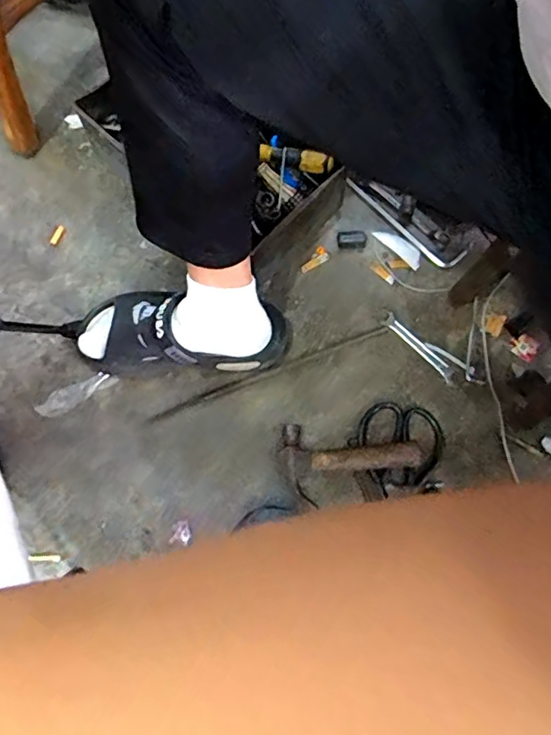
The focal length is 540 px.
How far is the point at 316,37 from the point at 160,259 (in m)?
0.46

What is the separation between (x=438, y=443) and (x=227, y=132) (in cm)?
47.1

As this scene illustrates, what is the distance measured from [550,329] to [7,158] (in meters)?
0.84

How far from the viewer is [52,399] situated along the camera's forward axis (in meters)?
0.73

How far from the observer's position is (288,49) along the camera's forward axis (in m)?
0.40

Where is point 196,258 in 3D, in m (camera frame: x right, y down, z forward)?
(-0.084, -0.117, 0.573)

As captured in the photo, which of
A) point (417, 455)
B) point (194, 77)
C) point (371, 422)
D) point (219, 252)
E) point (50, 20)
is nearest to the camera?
point (194, 77)

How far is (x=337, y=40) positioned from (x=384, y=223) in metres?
0.43

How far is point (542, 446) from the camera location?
0.72 metres

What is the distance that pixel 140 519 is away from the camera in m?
0.71

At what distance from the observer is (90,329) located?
72.9cm

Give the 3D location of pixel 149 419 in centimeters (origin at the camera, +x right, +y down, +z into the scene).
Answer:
(-16.8, 6.7, 74.6)

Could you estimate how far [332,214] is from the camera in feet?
2.68

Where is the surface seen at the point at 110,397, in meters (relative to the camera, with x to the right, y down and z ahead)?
(-0.222, 0.039, 0.751)

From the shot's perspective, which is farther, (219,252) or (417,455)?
(417,455)

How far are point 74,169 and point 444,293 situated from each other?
60.8 centimetres

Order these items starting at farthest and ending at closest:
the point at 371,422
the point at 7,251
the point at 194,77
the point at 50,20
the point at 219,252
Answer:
the point at 50,20 > the point at 7,251 > the point at 371,422 > the point at 219,252 > the point at 194,77

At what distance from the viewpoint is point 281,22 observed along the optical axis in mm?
395

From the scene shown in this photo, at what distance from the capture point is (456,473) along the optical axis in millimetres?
718

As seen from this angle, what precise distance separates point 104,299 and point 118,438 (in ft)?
0.66

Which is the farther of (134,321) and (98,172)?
(98,172)

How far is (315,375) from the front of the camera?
0.75 metres

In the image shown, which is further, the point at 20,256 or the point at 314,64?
the point at 20,256
